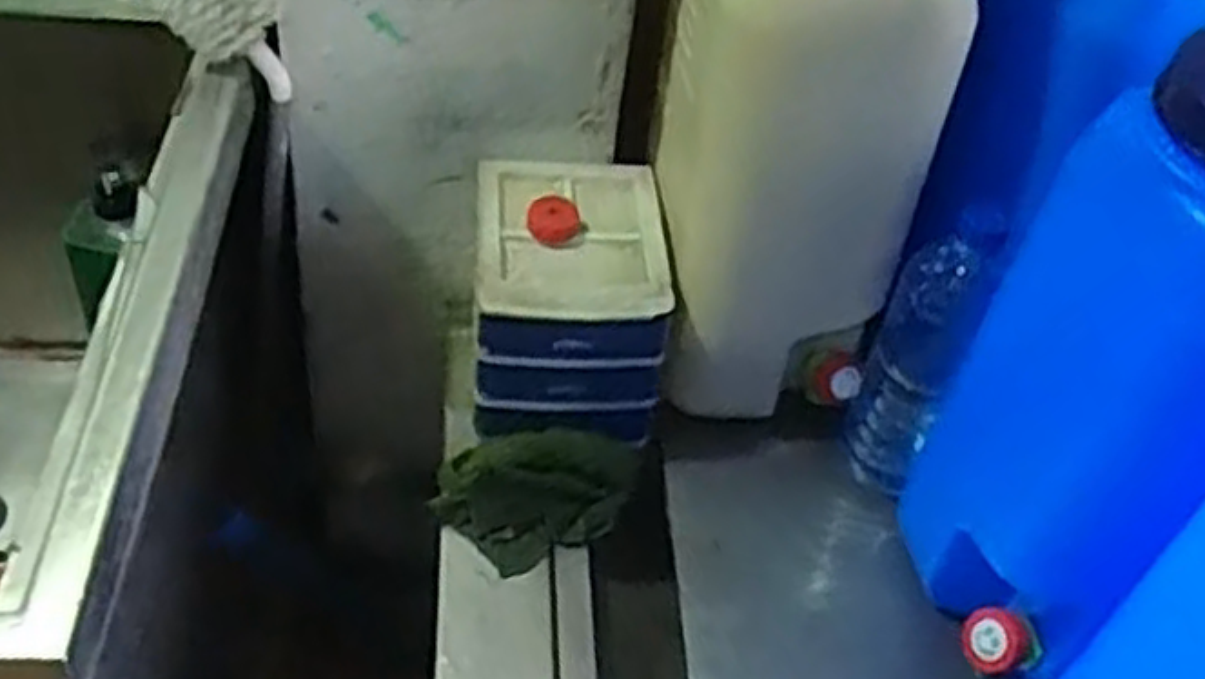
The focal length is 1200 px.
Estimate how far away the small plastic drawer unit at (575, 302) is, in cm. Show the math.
Endpoints: (573, 163), (573, 428)
Real size ~ 20.5 cm
Apparent size = 428 - 163 = 265 px
Distance = focal length * real size / apparent size = 1200 * 20.5 / 265 = 92.8 cm
